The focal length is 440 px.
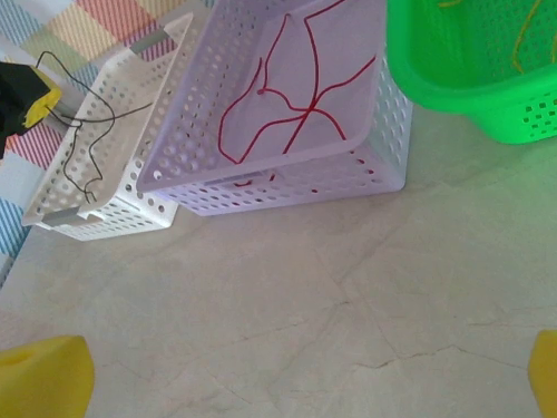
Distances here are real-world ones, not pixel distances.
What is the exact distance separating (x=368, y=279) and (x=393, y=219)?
0.166 ft

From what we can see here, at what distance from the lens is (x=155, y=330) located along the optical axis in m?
0.441

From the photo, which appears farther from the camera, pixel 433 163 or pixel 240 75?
pixel 240 75

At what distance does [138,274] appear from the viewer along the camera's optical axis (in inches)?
19.81

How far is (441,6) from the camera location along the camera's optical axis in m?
0.350

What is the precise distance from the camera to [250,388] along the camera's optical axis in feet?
1.119

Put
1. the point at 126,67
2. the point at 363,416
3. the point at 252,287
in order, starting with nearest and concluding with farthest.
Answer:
the point at 363,416
the point at 252,287
the point at 126,67

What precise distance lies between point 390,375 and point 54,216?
1.353ft

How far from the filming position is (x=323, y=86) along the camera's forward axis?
0.458 metres

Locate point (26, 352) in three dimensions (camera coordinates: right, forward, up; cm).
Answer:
(-4.8, 8.7, -2.7)

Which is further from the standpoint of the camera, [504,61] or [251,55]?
[251,55]

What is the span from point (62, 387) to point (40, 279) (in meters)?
0.635

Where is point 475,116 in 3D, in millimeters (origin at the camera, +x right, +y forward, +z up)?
(124, 266, 58)

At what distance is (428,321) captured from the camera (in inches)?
11.06

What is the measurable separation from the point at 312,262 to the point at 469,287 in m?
0.128

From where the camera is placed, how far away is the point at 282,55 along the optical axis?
1.766ft

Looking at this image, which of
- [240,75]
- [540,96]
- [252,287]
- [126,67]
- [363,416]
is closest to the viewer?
[540,96]

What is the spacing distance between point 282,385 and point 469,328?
14.1 cm

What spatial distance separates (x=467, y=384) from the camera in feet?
0.822

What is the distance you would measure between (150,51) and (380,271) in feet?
1.654

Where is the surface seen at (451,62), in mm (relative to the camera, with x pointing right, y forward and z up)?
(134, 326, 113)

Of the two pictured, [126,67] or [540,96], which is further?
[126,67]

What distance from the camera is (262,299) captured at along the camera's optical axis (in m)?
0.376
